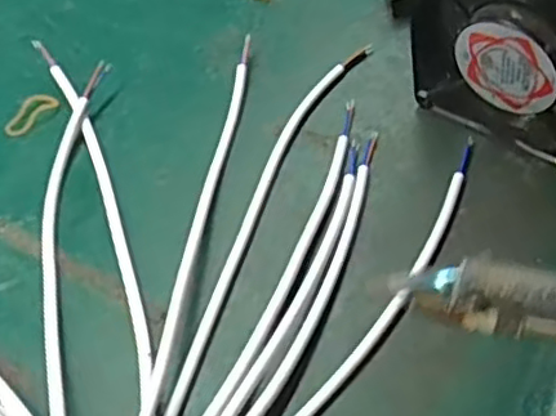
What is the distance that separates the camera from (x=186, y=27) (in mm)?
531

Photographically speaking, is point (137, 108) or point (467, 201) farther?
point (137, 108)

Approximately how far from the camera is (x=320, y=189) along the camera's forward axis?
0.42 meters

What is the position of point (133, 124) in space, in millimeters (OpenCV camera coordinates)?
(-92, -55, 486)

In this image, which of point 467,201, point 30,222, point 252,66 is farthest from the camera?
point 252,66

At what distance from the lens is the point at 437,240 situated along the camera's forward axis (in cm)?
39.0

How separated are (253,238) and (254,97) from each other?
110 mm

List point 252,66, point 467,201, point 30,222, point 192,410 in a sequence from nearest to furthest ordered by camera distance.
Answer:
1. point 192,410
2. point 467,201
3. point 30,222
4. point 252,66

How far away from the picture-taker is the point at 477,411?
0.34 metres

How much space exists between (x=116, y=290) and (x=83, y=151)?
107 millimetres

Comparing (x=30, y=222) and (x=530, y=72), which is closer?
(x=530, y=72)

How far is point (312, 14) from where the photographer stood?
1.701 ft

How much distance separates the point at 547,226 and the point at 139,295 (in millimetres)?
221

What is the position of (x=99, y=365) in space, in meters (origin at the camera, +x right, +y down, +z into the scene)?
(-0.085, 0.076, 0.381)

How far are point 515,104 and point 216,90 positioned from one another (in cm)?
19.8

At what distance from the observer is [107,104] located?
501 millimetres

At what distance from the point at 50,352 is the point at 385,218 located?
183mm

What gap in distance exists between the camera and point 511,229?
0.39 m

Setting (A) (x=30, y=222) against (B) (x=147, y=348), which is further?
(A) (x=30, y=222)

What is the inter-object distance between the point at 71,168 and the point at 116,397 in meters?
0.16

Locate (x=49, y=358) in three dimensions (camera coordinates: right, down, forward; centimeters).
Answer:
(-11.0, 7.3, 38.6)

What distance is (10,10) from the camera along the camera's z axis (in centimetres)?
58.2

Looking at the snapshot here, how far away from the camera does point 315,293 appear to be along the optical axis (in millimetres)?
383
